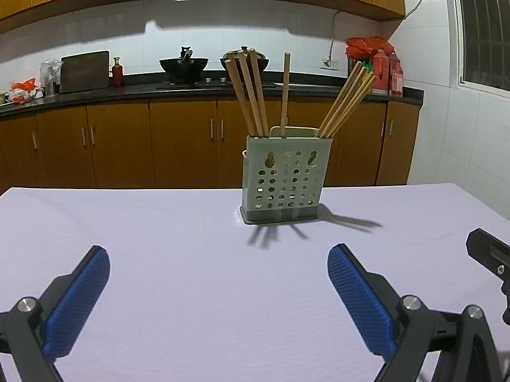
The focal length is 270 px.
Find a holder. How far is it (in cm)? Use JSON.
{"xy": [284, 171], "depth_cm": 40.0}
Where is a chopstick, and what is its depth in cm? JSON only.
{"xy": [231, 65], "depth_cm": 29.0}
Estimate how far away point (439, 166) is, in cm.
143.4
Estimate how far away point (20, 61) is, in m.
1.671
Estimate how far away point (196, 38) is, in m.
1.820
